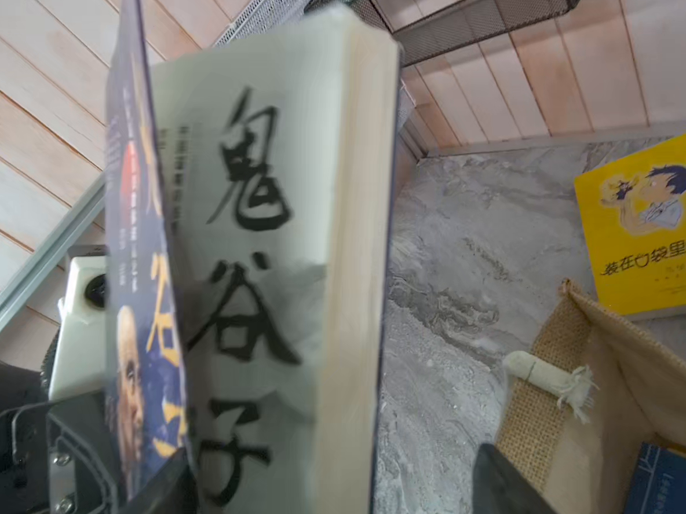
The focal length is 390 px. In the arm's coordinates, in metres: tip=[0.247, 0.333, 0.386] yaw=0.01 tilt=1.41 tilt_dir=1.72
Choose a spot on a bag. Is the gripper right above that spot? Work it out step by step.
Bag: pixel (574, 455)
Spot straight below the gripper: below the picture
Gap right in the picture ≈ 0.020 m
Gap up in the picture ≈ 0.066 m
Picture right, in the arm's axes = (cos(yaw), sin(yaw)) = (cos(0.01), sin(0.01)) = (1.000, 0.010)
Picture up, in the arm's axes = (-sin(yaw), cos(yaw)) = (-0.010, 1.000)
Move = gap right × picture right + gap up × picture up = 0.020 × (1.000, 0.010) + 0.066 × (-0.010, 1.000) = (0.019, 0.066) m
New position = tip + move = (0.247, 0.333) + (0.019, 0.066) = (0.266, 0.399) m
Length of the move = √(0.019² + 0.066²) = 0.069 m
Lined up (within 0.02 m)? 0.069 ≥ 0.02, so no
